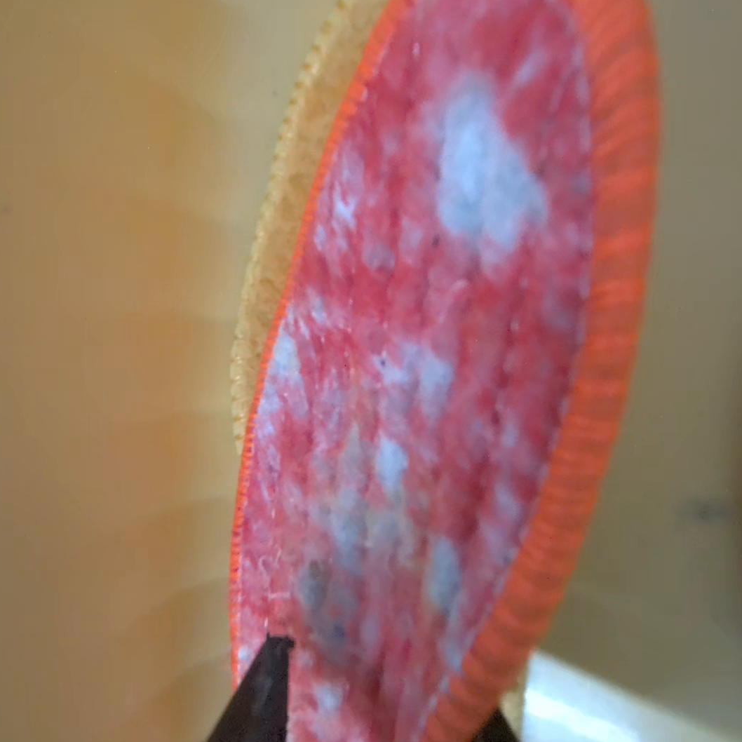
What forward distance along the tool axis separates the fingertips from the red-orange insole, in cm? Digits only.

0.6

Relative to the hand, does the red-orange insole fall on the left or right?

right

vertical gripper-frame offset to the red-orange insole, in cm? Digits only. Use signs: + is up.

4.9

